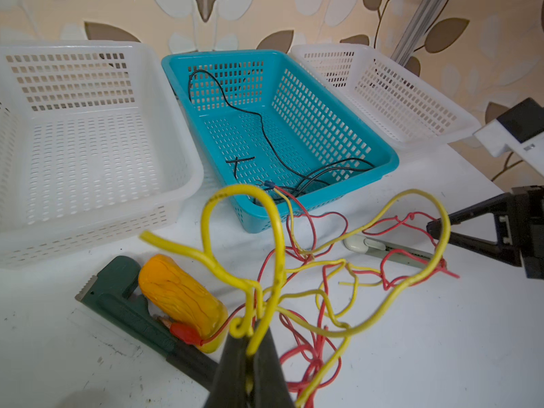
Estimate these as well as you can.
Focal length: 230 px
<question>Tell me the distance from the viewpoint to pixel (49, 290). Roughly is fine.</question>
<answer>Around 23 cm.</answer>
<question>Tell me the distance from the viewpoint to pixel (5, 20). Roughly is fine.</question>
<answer>Around 32 cm.</answer>
<question>Tell me the distance from the viewpoint to pixel (399, 182). Roughly is fine.</question>
<answer>Around 49 cm.</answer>
<question>Tell me the distance from the viewpoint to pixel (314, 23). Roughly is fine.</question>
<answer>Around 55 cm.</answer>
<question>Tell me the distance from the viewpoint to pixel (23, 28). Roughly is fine.</question>
<answer>Around 33 cm.</answer>
